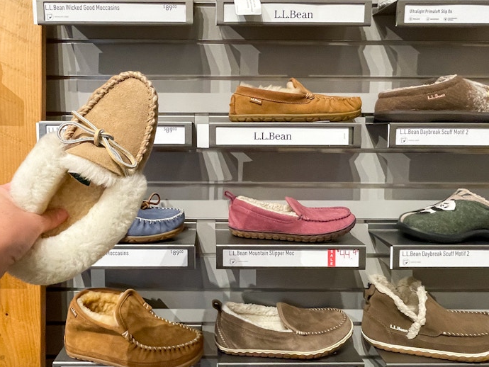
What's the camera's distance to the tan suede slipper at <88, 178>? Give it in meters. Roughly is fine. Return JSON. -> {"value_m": 0.68}
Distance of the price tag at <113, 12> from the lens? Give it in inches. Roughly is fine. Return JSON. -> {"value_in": 38}
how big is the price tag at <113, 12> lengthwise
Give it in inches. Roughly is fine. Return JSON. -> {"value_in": 9}
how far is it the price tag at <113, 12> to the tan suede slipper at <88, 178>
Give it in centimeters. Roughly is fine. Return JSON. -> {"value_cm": 39}
